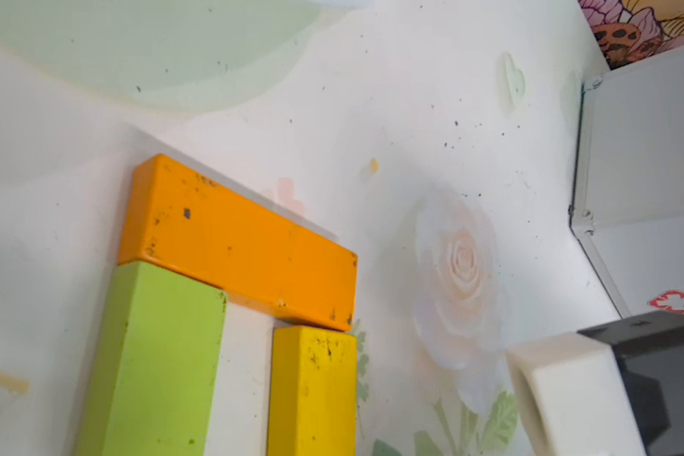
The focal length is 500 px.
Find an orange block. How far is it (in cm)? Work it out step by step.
Position in the image: (197, 230)
Edges: (227, 293), (257, 204)
Apparent span = sqrt((257 - 227)^2 + (293 - 204)^2) = 94 px
Real span: about 2.8 cm
Depth = focal length * real span / apparent span = 500 * 2.8 / 94 = 14.9 cm
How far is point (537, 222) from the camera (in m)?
0.353
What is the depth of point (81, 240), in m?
0.130
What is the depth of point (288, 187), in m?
0.185
